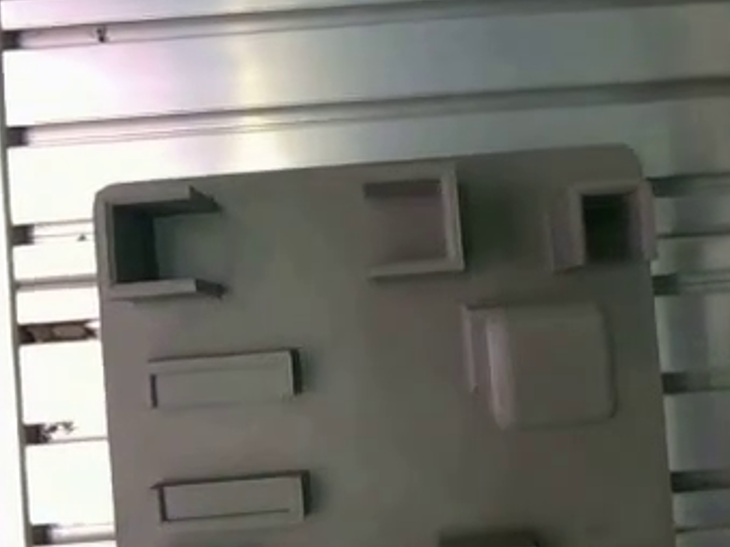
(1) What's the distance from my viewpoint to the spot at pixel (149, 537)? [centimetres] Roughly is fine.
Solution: 33 centimetres.
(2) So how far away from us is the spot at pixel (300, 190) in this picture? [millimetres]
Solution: 338 millimetres.
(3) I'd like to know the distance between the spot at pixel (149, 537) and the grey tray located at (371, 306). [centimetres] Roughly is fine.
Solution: 12 centimetres.
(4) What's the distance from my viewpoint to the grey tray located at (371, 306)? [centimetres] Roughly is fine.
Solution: 33 centimetres.
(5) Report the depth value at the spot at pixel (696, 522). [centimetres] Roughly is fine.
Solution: 33 centimetres.
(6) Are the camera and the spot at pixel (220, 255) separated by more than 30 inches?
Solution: No.
